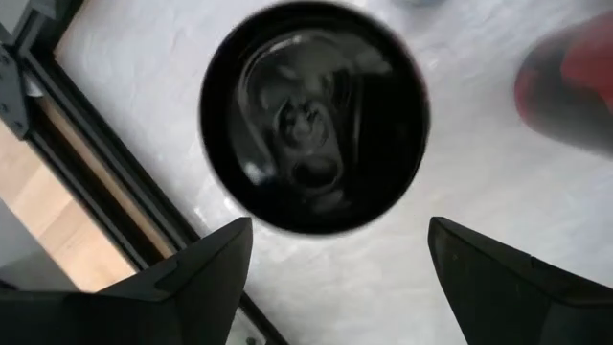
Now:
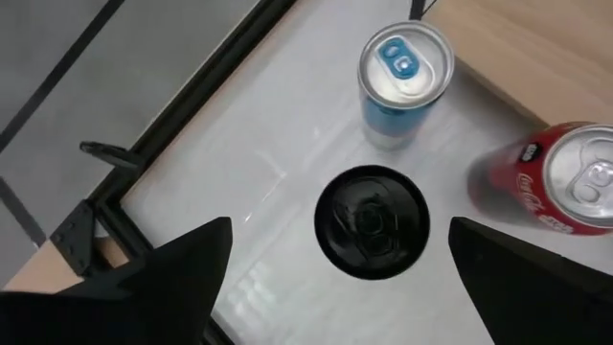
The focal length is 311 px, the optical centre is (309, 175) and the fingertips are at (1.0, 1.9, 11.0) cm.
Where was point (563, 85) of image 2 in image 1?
out of view
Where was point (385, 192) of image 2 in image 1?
[349, 67]
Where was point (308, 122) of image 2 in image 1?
out of view
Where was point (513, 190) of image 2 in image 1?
[606, 91]
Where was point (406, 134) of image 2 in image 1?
out of view
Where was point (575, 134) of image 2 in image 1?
out of view
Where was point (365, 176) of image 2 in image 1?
[308, 30]
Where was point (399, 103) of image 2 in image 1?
out of view
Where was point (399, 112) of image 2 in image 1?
out of view
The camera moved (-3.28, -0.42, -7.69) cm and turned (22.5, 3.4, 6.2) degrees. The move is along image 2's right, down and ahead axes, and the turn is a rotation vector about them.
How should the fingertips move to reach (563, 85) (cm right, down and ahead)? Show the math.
Match in image 1: out of view, so can't triangulate
Depth by eye ≈ 22.8 cm
Right of the camera ≈ 18.9 cm
Down from the camera ≈ -6.7 cm
From the fingertips = (right, down, depth) − fingertips = (18.9, -6.7, 22.8) − (1.0, 1.9, 11.0) = (17.9, -8.6, 11.8) cm
Would closing now pinch that exact spot? no
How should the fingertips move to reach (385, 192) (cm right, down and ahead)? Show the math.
Match in image 1: (349, 67)
Lens distortion: small
Without the rotation = (349, 67) rotated by (-22.5, -3.4, -6.2) degrees = (324, 191)
Shift in x = 324 − 385 = -61 px
Pixels from centre = 324 − 309 = 15 px
Depth = (focal length × move right − pixels from centre × move ahead) ÷ shift = (311 × (-3.28) − 15 × (-7.69)) ÷ (-61) = (-1020.08 − (-115.35)) ÷ (-61) = -904.73 ÷ (-61) = 14.8 cm
Right of the camera = (x − centre x) × depth ÷ focal length = (385 − 309) × 14.8 ÷ 311 = 3.6 cm
Down from the camera = (y − centre y) × depth ÷ focal length = (192 − 175) × 14.8 ÷ 311 = 0.8 cm
From the fingertips = (right, down, depth) − fingertips = (3.6, 0.8, 14.8) − (1.0, 1.9, 11.0) = (2.6, -1.1, 3.8) cm
Would closing now pinch that exact spot? no
